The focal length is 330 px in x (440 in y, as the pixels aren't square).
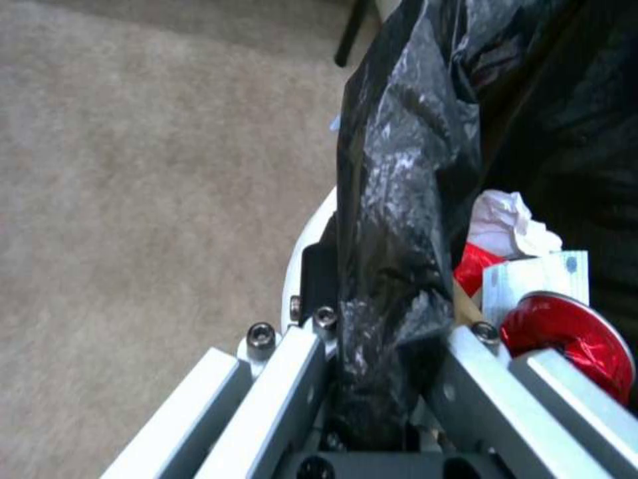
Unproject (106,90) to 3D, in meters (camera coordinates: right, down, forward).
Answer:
(-0.297, -0.156, 0.450)

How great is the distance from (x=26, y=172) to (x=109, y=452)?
0.27m

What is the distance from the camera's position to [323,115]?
563 mm

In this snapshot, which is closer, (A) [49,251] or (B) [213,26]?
(A) [49,251]

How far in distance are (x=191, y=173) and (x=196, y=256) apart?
9.4 cm

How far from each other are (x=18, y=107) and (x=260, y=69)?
32.6 cm

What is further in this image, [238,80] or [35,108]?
[238,80]

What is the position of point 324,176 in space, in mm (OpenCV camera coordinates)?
(10, -75, 522)

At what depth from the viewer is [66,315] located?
36.0 centimetres

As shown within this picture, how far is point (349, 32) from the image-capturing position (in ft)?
1.93

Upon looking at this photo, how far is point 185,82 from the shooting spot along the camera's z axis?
0.49m

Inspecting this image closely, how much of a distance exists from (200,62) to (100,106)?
15.2 centimetres

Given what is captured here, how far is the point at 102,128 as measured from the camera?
433mm

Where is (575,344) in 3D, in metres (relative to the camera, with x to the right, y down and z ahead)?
(0.114, 0.035, 0.142)

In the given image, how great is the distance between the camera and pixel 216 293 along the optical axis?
16.43 inches

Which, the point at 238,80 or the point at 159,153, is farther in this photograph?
the point at 238,80

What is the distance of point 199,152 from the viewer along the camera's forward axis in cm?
46.8

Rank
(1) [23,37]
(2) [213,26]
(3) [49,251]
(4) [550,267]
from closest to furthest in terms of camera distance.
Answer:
(4) [550,267]
(3) [49,251]
(1) [23,37]
(2) [213,26]

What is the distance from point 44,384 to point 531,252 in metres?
0.45

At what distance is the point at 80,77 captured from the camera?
44.4 centimetres

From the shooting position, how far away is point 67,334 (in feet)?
1.16

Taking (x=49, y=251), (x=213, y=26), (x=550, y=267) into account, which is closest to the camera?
(x=550, y=267)

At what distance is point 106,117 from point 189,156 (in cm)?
11.3
